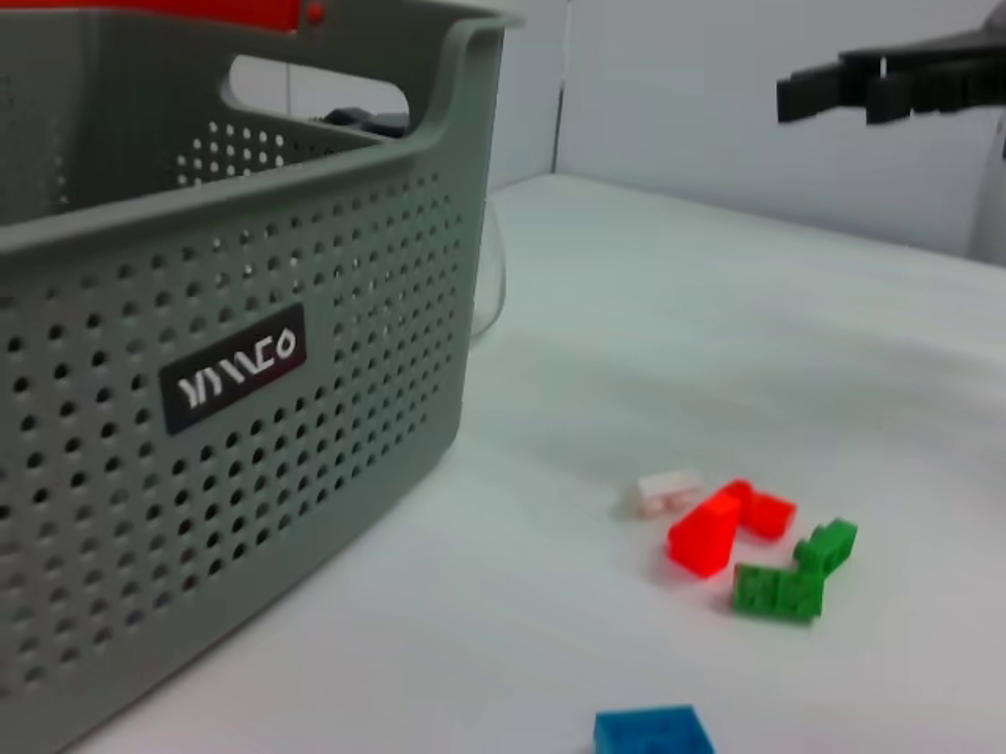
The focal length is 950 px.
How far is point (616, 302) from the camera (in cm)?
66.1
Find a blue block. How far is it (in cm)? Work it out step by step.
Location: (671, 729)
Endpoints: (594, 729), (703, 729)
Size in pixels = 703 - 594 = 109 px
Physical size ≈ 3.3 cm
Depth = focal length × physical size / size in pixels = 950 × 3.3 / 109 = 28.8 cm
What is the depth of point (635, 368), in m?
0.565
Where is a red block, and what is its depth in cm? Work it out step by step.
Location: (700, 541)
Endpoints: (677, 563), (741, 514)
Size in pixels = √((741 - 677)² + (563 - 514)²) = 81 px
Physical size ≈ 3.3 cm
Depth = focal length × physical size / size in pixels = 950 × 3.3 / 81 = 38.7 cm
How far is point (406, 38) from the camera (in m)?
0.423
